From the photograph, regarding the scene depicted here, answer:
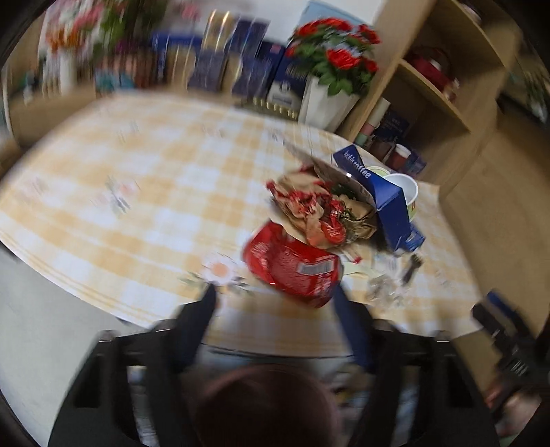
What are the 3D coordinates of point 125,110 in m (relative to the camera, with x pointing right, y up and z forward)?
(-0.362, 0.288, 0.362)

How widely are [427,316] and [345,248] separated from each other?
20.6 cm

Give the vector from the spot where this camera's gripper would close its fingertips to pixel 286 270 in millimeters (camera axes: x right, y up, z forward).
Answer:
(13, -5, 71)

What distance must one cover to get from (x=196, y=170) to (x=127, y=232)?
14.8cm

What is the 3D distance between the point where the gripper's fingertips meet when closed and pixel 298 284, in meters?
0.067

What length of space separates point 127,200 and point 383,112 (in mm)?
724

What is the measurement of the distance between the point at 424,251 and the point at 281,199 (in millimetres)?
376

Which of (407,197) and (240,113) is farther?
(240,113)

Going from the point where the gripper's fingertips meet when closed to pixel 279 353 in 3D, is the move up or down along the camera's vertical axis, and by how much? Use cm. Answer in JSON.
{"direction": "down", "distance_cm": 8.6}

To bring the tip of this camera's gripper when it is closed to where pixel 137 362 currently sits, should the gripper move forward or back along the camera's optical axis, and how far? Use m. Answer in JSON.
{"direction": "back", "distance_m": 0.076}

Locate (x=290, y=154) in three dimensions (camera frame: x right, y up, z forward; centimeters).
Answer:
(3.7, 16.1, 43.7)

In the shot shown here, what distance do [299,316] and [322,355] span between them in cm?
5.1

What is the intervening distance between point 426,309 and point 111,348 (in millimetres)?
417

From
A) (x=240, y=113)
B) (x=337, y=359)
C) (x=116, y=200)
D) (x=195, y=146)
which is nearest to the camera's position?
(x=337, y=359)

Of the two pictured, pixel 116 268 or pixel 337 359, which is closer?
pixel 116 268

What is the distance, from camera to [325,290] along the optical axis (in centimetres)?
18.6

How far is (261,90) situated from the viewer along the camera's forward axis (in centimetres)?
68.7

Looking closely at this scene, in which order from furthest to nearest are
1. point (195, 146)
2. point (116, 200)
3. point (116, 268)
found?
point (195, 146) → point (116, 200) → point (116, 268)

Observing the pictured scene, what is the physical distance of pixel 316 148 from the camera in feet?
1.682

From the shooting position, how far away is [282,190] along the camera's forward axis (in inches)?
9.87

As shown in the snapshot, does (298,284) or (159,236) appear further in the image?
(159,236)

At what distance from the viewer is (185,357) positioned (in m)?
0.066

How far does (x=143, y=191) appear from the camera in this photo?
24.2cm

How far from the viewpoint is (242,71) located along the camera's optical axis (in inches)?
24.38

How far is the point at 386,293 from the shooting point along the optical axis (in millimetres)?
275

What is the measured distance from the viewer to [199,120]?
16.27 inches

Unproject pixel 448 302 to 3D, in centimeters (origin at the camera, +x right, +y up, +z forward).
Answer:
(38.1, -16.0, 32.1)
